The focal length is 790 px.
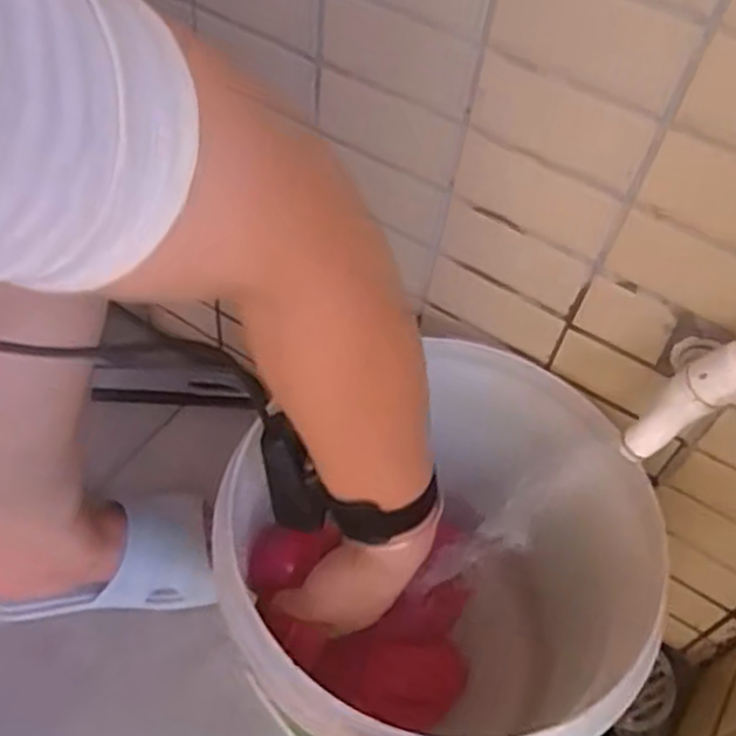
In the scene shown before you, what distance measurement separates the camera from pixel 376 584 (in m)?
0.47

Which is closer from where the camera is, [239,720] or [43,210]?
[43,210]

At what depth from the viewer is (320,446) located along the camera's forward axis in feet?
1.33

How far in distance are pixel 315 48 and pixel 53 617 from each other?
20.01 inches

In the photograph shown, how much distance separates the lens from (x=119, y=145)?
0.728ft

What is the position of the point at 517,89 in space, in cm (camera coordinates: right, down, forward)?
(7.8, -14.5, 42.2)

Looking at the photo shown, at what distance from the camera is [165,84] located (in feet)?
0.76

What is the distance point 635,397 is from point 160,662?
437 millimetres

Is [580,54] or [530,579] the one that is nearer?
[580,54]

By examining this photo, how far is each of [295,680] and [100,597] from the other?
30.5 centimetres

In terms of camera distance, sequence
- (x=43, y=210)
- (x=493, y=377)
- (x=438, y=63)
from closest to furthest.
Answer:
(x=43, y=210)
(x=438, y=63)
(x=493, y=377)

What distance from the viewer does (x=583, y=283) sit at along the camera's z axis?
48.6 centimetres

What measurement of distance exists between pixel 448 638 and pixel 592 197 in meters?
0.36

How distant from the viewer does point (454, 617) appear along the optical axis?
0.62m

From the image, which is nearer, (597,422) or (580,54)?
(580,54)

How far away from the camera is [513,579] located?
0.59 metres

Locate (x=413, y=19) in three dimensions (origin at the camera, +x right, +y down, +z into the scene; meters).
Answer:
(0.024, -0.187, 0.430)

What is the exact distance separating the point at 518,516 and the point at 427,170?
0.24 metres

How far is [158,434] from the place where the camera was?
78.9cm

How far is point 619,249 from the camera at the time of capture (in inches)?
17.93

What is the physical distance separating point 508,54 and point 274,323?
0.19 m

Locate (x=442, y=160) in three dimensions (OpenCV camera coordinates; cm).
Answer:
(4.5, -12.5, 48.3)

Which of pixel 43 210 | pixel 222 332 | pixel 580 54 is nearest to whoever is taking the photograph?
pixel 43 210
